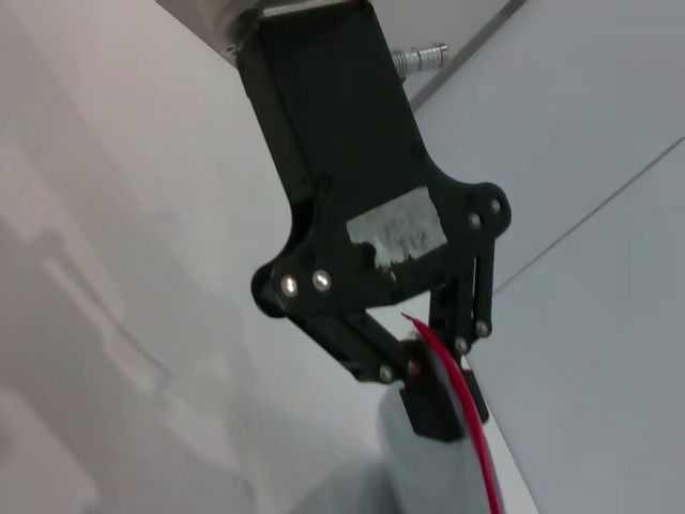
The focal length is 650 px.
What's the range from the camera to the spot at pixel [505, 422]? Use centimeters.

53.5 centimeters

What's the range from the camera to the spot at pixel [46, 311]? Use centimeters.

21.8 centimeters

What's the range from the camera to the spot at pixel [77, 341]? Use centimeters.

21.9 centimeters

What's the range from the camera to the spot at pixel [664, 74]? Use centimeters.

55.4 centimeters

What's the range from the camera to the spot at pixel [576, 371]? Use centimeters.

50.7 centimeters

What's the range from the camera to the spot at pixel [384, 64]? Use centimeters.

17.6 centimeters

